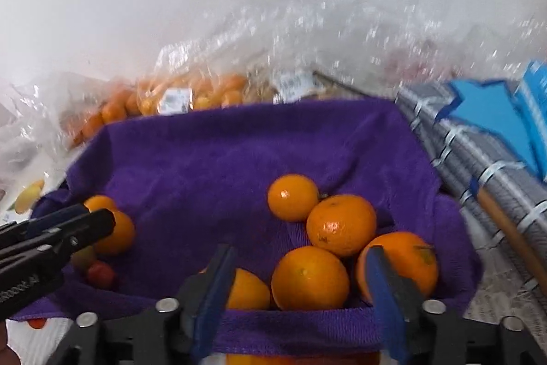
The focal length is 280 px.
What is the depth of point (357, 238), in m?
0.151
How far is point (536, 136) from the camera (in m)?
0.194
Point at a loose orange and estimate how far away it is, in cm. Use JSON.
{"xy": [310, 278], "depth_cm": 13.2}
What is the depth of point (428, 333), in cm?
6.6
